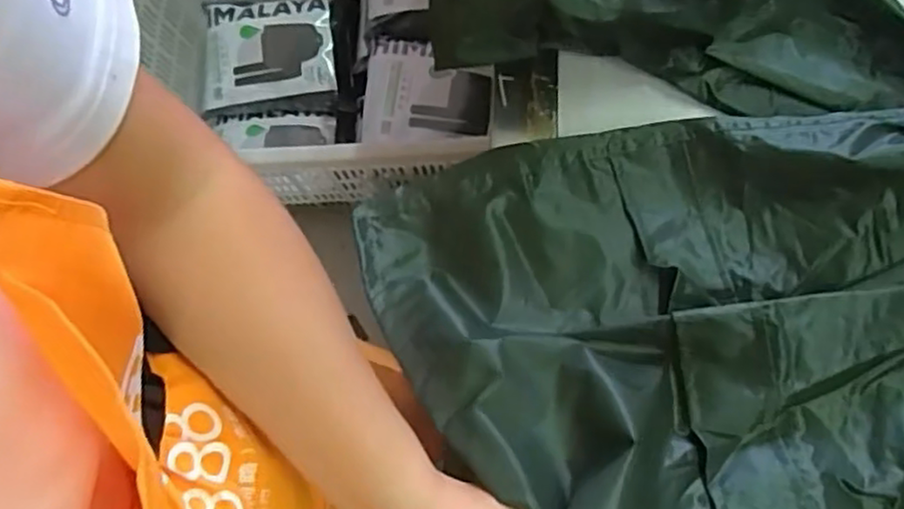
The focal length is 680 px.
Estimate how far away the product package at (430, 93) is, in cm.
113.4
